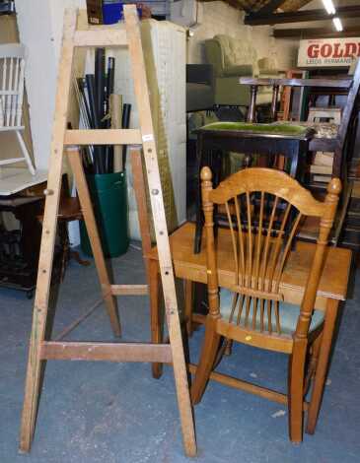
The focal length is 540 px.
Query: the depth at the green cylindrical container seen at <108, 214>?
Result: about 367 centimeters
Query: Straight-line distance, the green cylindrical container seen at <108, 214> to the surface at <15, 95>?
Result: about 96 centimeters
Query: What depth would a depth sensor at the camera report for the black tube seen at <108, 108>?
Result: about 364 centimeters
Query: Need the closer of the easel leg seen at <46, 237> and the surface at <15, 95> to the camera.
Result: the easel leg seen at <46, 237>
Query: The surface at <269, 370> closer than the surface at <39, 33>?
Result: yes
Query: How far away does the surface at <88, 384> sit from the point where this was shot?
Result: about 250 centimeters
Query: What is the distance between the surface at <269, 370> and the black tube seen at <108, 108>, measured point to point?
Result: about 203 centimeters
